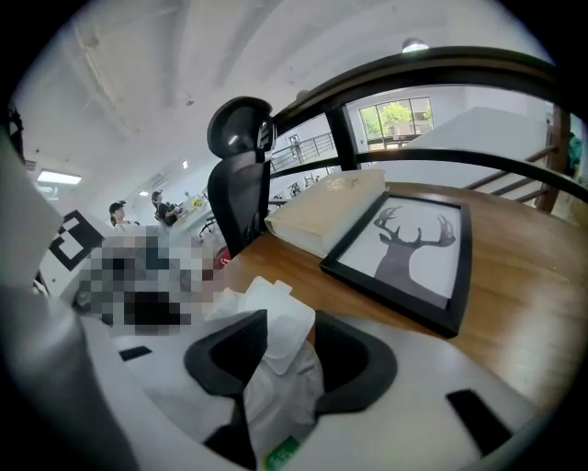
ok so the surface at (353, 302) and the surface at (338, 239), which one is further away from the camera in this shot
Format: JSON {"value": "surface at (338, 239)"}
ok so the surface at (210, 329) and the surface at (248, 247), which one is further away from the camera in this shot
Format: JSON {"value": "surface at (248, 247)"}
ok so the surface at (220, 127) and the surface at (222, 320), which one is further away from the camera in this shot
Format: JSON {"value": "surface at (220, 127)"}
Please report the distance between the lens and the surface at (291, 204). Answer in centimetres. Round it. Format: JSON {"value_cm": 27}
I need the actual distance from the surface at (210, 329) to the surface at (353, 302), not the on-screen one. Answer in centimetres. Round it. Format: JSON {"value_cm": 12}
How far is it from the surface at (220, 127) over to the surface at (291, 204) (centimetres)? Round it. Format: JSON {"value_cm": 27}
